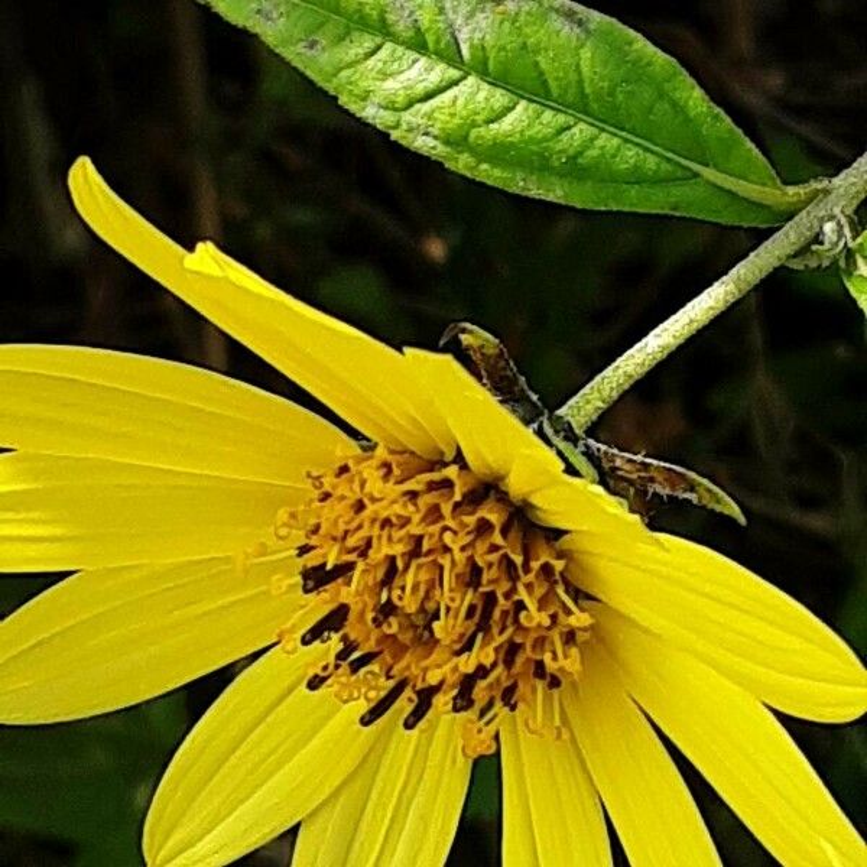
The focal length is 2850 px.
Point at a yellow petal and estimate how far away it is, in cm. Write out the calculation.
Pixel: (272, 322)
Edge pixels: (70, 187), (448, 444)
Size in pixels = √((448 − 70)² + (444 − 187)²) = 457 px
Real size ≈ 2.1 cm
Distance = focal length × real size ÷ size in pixels = 2850 × 2.1 ÷ 457 = 13.1 cm
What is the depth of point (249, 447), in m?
0.15
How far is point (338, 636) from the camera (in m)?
0.15
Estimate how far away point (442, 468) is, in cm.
14.3
